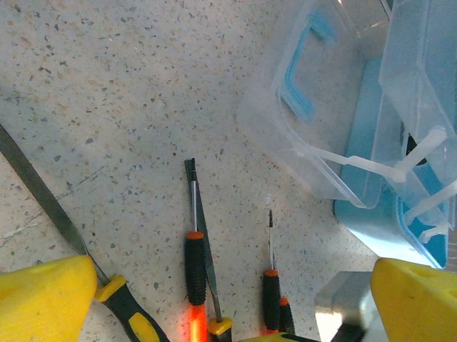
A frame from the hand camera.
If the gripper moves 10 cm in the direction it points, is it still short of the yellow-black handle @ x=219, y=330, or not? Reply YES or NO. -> NO
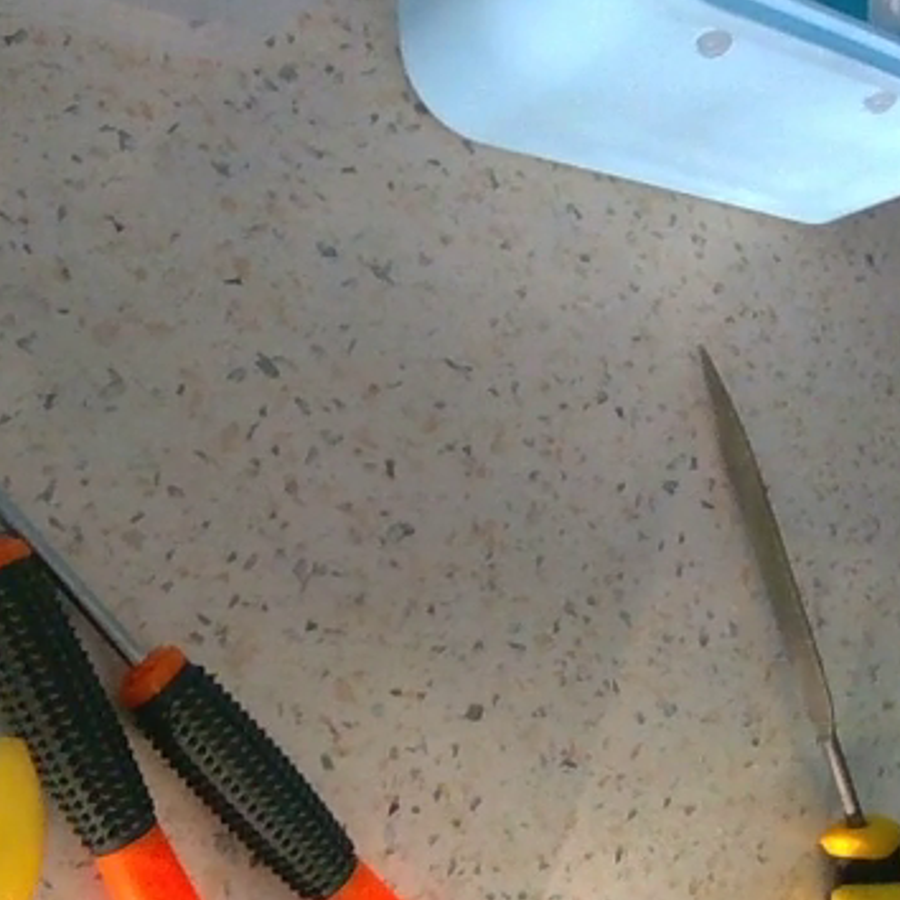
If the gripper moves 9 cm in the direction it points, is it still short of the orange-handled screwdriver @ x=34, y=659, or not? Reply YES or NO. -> NO
